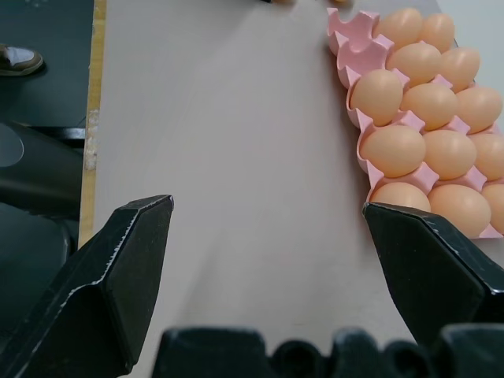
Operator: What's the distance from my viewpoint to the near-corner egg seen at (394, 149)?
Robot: Somewhere near 22.2 centimeters.
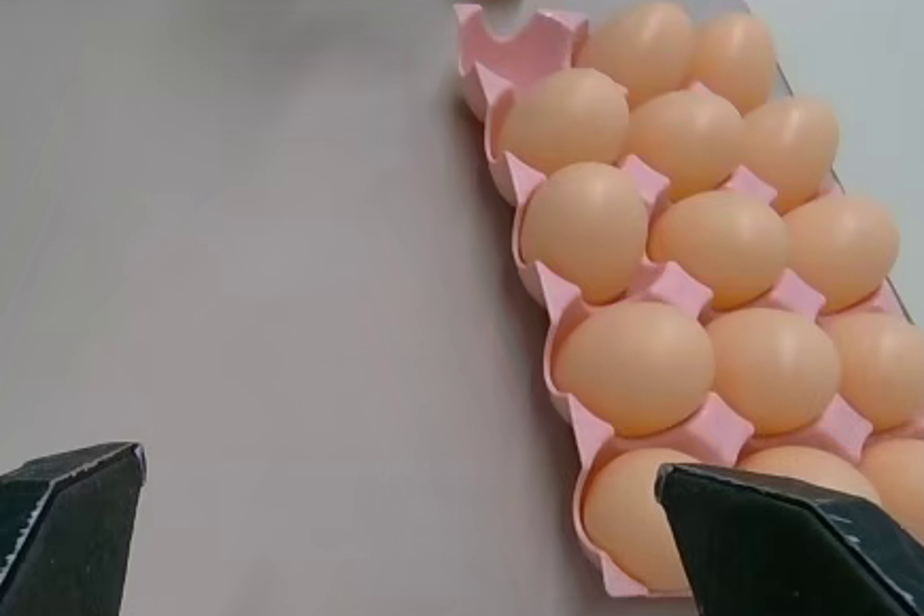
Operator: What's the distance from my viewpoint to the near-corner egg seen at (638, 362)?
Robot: Somewhere near 23.4 centimeters.
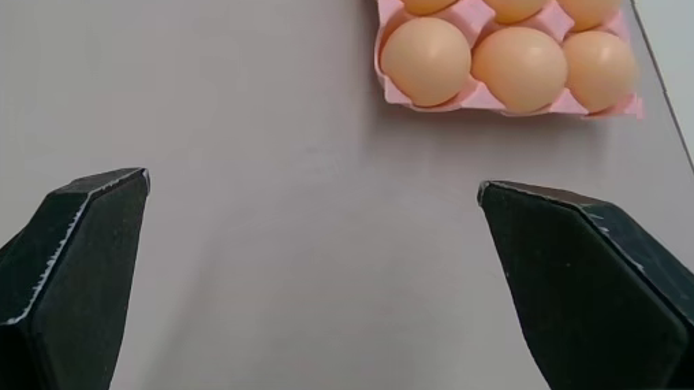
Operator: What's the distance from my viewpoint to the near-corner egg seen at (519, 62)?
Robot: Somewhere near 23.4 centimeters.
